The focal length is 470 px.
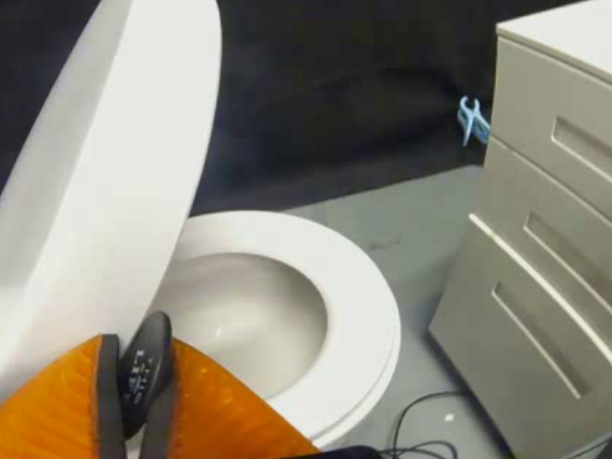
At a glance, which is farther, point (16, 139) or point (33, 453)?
point (16, 139)

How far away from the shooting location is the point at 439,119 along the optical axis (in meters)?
1.33

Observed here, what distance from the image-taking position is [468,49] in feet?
3.90

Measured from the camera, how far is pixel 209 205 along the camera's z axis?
1.28m

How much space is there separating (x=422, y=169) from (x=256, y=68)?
2.209 ft

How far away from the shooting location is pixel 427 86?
124.1cm

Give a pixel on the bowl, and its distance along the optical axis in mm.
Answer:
[350, 318], 430 mm

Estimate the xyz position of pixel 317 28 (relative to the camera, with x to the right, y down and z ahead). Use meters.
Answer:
(0.051, -0.514, 1.005)

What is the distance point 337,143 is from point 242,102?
1.051 feet

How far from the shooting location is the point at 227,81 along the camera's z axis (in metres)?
1.03

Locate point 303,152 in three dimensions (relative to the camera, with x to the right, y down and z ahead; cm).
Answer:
(-0.4, -23.4, 126.5)

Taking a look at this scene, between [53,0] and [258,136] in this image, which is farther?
[258,136]

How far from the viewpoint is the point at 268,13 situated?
93.3cm

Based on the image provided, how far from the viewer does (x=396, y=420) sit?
0.77 metres

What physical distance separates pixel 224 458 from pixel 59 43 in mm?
983

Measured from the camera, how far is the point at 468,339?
0.72 m

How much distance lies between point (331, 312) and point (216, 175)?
869mm
